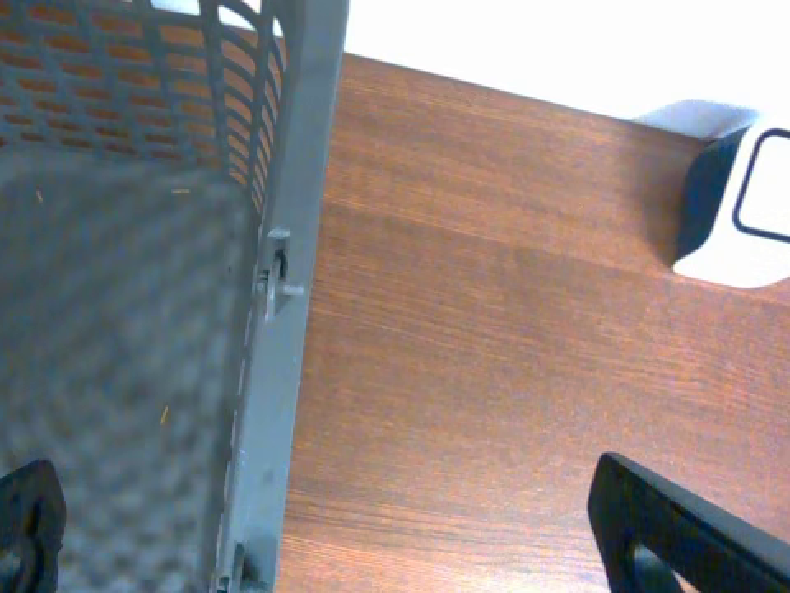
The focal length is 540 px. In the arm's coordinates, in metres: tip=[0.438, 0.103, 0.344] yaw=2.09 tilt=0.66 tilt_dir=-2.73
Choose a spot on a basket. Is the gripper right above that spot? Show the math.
Basket: pixel (63, 157)
Spot straight below the gripper: (291, 423)
Offset right in the image ~ -0.195 m
Offset up in the image ~ 0.213 m
Image right, in the arm's axes = (cos(yaw), sin(yaw)) = (cos(2.09), sin(2.09)) = (-0.496, 0.868)
Image up, in the arm's axes = (-sin(yaw), cos(yaw)) = (-0.868, -0.496)
Move = offset right * image right + offset up * image up = -0.195 * (-0.496, 0.868) + 0.213 * (-0.868, -0.496) = (-0.088, -0.275) m
New position = tip + move = (0.438, 0.103) + (-0.088, -0.275) = (0.350, -0.172) m
Length of the move = sqrt((-0.088)**2 + (-0.275)**2) = 0.289 m
Lined up (within 0.02 m)? 0.289 >= 0.02, so no
